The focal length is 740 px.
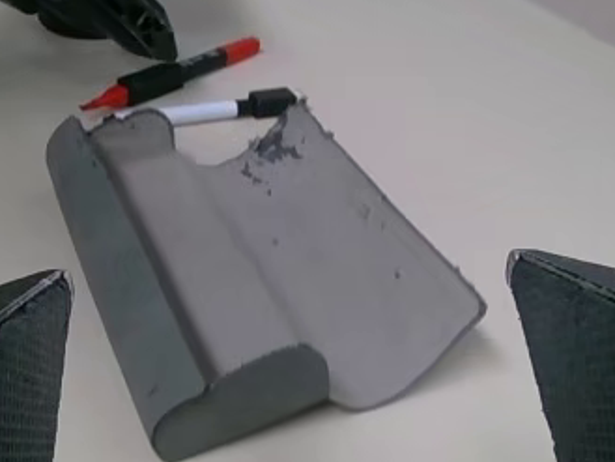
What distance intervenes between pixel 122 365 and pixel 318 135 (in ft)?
0.48

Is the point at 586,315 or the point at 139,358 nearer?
the point at 586,315

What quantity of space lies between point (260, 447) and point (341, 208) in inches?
4.43

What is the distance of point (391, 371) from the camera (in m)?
0.26

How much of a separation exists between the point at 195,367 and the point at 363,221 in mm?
113

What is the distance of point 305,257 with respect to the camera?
0.979 feet

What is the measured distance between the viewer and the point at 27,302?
0.272 feet

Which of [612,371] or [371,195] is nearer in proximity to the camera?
[612,371]

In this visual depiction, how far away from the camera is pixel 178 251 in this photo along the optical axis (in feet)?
0.92

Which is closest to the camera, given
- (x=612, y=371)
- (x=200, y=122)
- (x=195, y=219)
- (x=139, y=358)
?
(x=612, y=371)

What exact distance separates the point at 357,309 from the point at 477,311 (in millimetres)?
44

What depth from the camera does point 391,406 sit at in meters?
0.25

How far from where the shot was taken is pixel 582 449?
8.7 cm

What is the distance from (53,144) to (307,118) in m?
0.11

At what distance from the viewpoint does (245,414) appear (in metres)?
0.22

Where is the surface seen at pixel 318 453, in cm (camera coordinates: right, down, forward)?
(0.3, 7.0, 23.3)

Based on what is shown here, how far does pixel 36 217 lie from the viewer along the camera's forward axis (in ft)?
0.97

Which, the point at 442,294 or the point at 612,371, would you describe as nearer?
the point at 612,371

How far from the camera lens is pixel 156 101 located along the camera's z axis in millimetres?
392

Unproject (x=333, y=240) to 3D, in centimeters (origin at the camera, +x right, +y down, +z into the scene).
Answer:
(1.0, 0.4, 30.0)

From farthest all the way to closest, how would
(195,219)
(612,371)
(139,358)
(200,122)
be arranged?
(200,122) → (195,219) → (139,358) → (612,371)

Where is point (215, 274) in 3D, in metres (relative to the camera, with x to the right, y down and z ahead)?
(-0.034, 0.016, 0.276)
